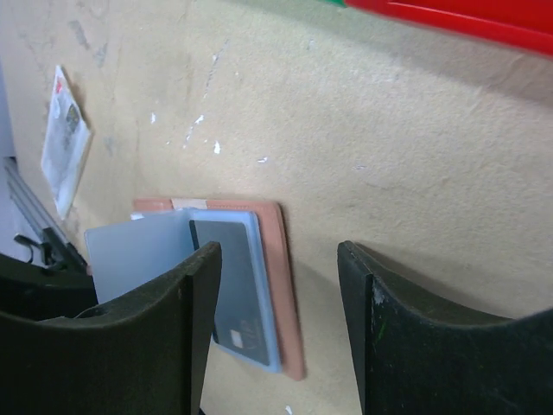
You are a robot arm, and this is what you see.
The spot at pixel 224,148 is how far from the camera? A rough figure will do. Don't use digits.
Eight inches.
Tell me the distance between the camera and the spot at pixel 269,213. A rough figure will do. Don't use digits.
Seven inches.
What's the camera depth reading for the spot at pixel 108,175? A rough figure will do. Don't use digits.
Twelve inches.
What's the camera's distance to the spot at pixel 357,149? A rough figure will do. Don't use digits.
Five inches.
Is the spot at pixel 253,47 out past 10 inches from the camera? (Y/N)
N.
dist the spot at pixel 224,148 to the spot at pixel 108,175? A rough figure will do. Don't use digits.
Seven inches.
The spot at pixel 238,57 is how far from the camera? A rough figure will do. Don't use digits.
Seven inches.
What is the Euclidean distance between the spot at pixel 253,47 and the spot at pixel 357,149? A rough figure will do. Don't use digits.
Three inches.
